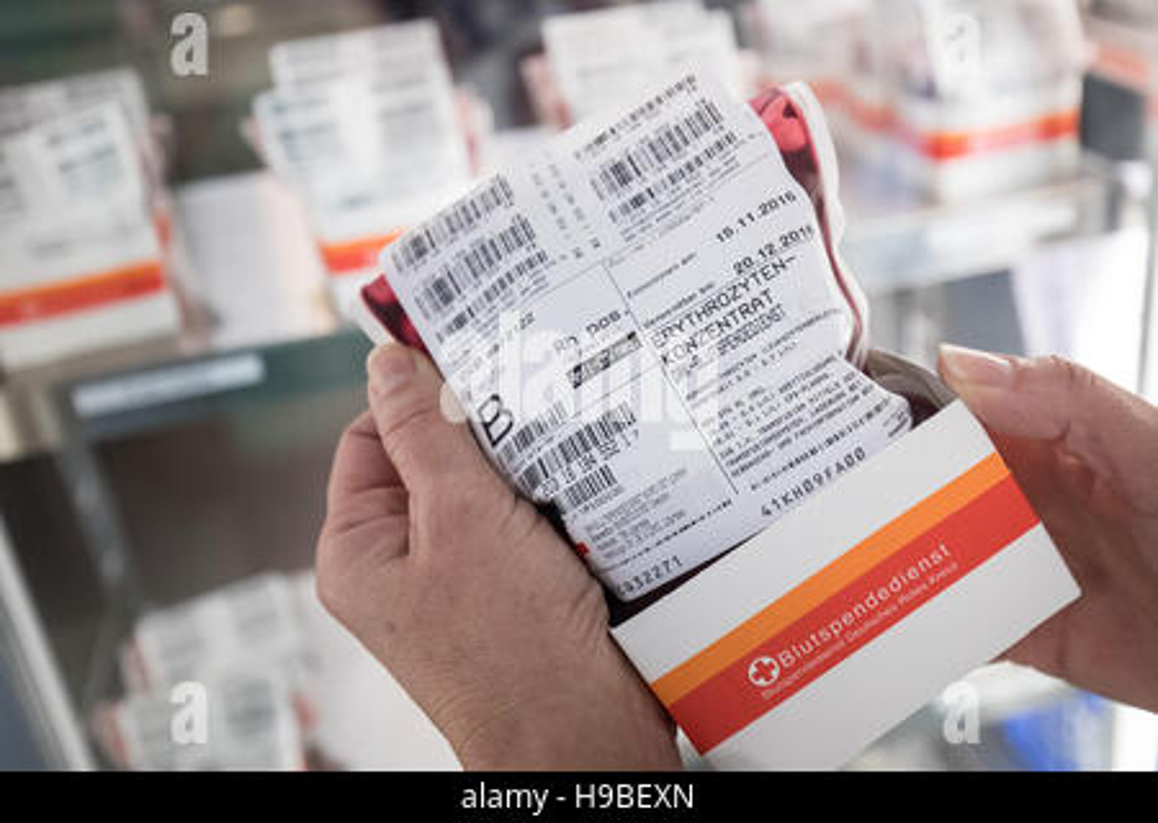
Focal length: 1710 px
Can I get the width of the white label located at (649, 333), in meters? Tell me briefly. Width-wise, the white label located at (649, 333) comes in at 0.106 m.
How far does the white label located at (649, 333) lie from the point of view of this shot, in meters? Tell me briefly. In camera coordinates, the white label located at (649, 333) has a depth of 0.451 m.
